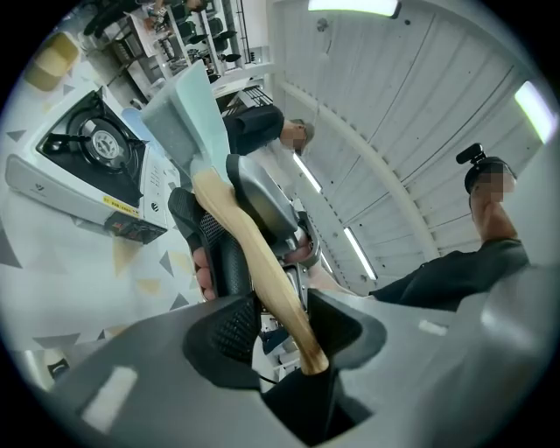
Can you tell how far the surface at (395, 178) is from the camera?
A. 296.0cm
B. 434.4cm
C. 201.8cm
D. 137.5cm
D. 137.5cm

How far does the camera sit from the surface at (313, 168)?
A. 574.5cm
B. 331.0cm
B. 331.0cm

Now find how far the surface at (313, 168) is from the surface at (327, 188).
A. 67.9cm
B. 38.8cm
A. 67.9cm

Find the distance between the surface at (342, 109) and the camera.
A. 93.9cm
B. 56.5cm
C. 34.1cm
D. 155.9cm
D. 155.9cm

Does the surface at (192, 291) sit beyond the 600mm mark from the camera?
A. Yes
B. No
B. No

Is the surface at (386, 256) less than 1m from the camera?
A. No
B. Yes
A. No

